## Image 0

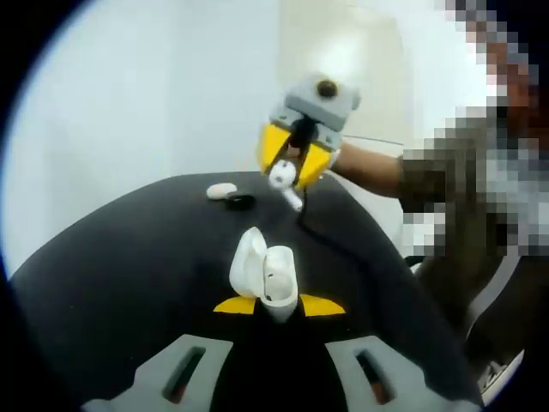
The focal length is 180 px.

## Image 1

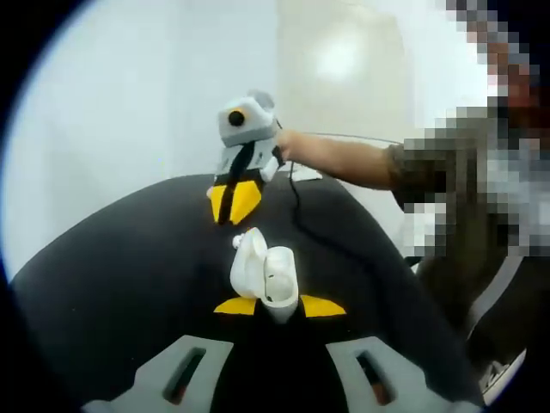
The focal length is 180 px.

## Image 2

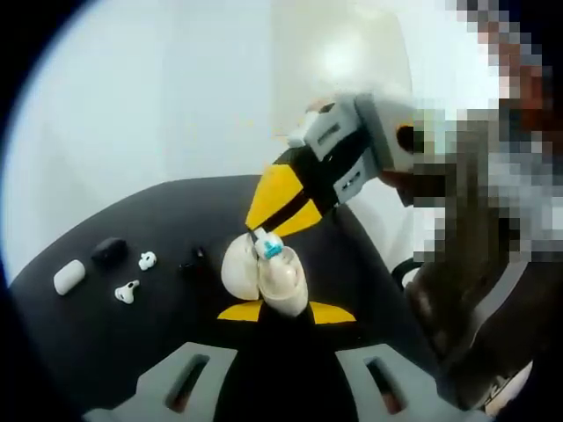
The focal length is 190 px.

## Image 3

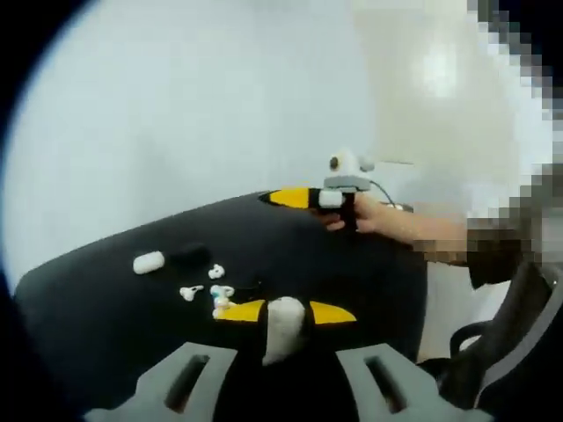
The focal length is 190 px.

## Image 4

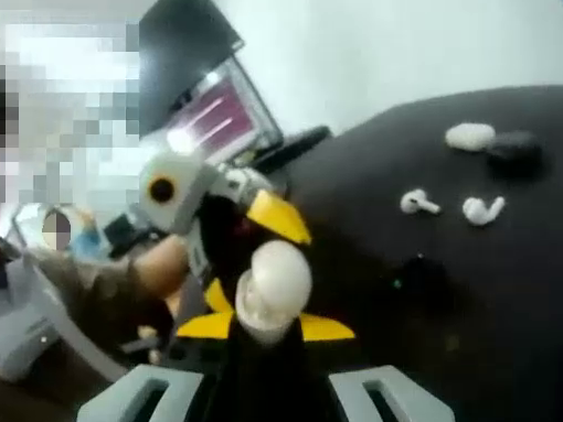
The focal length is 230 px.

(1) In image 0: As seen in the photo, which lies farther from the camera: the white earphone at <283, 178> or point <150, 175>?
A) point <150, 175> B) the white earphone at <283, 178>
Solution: A
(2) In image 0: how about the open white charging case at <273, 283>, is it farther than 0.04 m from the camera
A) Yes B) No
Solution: A
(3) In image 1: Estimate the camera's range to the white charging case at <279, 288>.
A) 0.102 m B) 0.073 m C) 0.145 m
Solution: A
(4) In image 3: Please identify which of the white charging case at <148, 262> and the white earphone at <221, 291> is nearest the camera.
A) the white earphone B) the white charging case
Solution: A
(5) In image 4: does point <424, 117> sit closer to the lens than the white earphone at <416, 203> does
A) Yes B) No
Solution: B
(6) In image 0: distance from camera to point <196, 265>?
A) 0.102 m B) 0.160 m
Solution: B
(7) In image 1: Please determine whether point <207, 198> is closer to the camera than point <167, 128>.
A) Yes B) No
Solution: A
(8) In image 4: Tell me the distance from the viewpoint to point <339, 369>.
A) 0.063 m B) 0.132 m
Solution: A
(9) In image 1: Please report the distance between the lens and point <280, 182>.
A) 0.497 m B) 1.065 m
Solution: A
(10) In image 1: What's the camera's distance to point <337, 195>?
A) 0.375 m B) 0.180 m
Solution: A
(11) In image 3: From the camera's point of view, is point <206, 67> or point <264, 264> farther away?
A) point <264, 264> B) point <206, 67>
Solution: B
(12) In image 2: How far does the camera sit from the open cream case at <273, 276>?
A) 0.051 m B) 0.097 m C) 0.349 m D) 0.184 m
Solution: B
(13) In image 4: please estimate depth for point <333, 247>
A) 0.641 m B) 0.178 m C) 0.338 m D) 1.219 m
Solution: B
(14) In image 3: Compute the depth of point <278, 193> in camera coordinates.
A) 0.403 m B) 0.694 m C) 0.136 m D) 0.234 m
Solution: D
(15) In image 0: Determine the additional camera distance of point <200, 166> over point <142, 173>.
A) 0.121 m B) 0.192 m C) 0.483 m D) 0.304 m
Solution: B
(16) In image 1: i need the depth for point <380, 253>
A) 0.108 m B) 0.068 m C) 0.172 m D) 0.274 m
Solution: C
